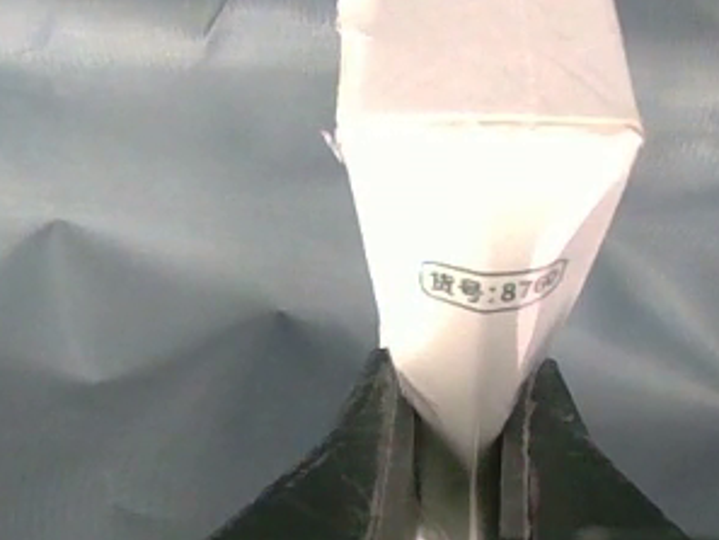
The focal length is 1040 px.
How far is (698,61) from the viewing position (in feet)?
0.773

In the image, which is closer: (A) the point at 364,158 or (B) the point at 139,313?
(A) the point at 364,158

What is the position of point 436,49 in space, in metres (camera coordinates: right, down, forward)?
(0.007, -0.021, 0.097)

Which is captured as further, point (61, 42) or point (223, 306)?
point (223, 306)

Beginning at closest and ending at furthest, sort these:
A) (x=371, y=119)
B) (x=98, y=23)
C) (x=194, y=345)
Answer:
(x=371, y=119), (x=98, y=23), (x=194, y=345)

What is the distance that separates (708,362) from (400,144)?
20.7cm

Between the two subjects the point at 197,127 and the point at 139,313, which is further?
the point at 139,313

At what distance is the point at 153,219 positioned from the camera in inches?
11.94

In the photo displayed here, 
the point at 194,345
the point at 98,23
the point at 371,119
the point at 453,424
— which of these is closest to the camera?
the point at 371,119

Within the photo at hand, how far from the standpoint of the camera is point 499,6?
10.0 centimetres

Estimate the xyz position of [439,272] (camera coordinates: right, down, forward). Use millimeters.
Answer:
(8, 0, 106)

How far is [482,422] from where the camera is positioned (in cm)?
11.4

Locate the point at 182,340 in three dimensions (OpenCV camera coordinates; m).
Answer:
(-0.050, 0.020, 0.308)

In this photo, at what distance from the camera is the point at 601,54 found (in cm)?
9.6

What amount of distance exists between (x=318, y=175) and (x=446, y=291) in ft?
0.573

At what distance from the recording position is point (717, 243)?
259 millimetres

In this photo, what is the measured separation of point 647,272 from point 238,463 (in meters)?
0.121

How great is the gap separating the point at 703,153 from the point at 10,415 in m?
0.200

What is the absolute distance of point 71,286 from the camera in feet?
1.032

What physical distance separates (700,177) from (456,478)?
0.574 feet

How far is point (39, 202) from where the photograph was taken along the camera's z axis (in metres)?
0.311

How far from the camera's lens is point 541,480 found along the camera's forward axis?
0.095m

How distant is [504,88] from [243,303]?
0.219 m
